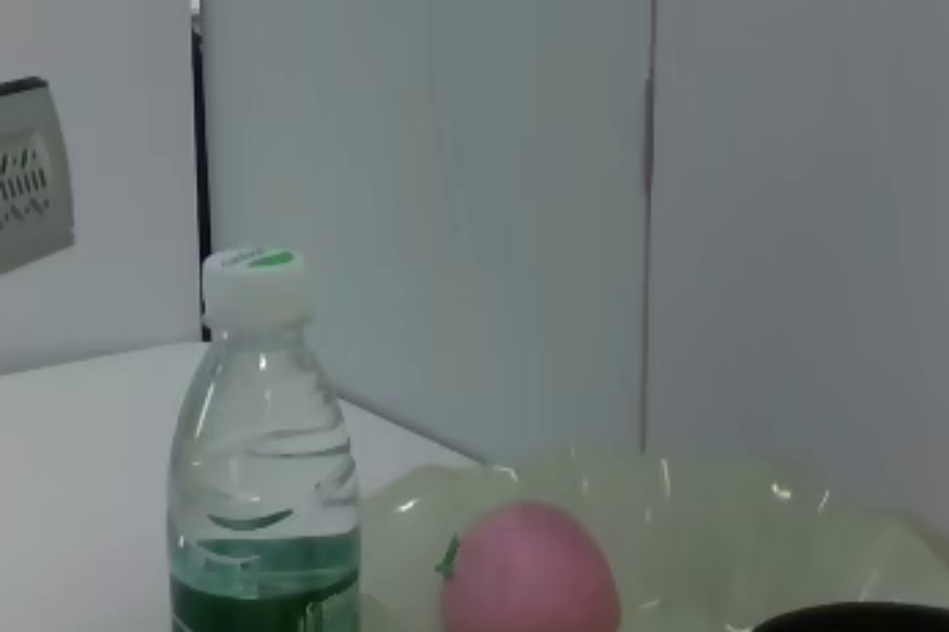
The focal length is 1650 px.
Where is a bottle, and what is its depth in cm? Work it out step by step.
Location: (263, 477)
Opposite edges: (171, 548), (360, 542)
Size in the image = √((360 − 171)² + (548 − 542)²) = 189 px
Physical size ≈ 5.7 cm
Distance from the camera = focal length × physical size ÷ size in the image = 1650 × 5.7 ÷ 189 = 49.8 cm
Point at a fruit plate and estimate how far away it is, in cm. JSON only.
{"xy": [720, 545], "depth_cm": 65.1}
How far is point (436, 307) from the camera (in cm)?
84.7
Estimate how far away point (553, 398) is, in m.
0.775
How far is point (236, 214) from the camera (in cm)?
101.8
